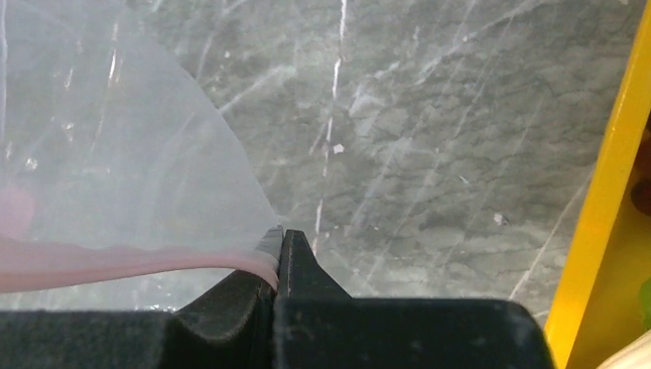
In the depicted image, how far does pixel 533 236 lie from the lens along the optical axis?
251 mm

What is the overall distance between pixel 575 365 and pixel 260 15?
0.304 metres

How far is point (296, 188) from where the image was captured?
32.0cm

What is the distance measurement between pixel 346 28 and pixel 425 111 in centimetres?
8.3

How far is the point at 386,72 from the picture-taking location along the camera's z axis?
0.291 m

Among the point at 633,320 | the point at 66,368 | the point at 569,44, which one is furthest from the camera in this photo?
the point at 569,44

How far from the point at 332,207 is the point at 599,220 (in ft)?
0.537

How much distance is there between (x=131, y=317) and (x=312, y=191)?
282 mm

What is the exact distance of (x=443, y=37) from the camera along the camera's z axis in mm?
275

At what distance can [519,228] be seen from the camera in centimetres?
25.4

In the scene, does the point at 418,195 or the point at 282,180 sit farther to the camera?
the point at 282,180

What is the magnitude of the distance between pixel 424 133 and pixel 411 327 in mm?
256

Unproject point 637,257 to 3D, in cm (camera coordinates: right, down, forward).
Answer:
(15.2, 3.6, 21.9)

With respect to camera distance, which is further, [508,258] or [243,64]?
[243,64]

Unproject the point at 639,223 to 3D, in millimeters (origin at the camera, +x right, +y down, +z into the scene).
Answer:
(154, 19, 220)

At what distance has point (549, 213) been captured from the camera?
248mm

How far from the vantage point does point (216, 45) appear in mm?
357

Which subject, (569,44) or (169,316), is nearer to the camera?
(169,316)

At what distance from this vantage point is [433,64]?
0.278 m

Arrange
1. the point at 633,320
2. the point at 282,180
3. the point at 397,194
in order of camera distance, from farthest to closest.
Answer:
the point at 282,180, the point at 397,194, the point at 633,320

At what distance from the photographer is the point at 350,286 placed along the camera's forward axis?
0.300 meters

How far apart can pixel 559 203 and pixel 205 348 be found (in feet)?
0.808

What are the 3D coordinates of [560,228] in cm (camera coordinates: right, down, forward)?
(12.9, 2.4, 24.5)
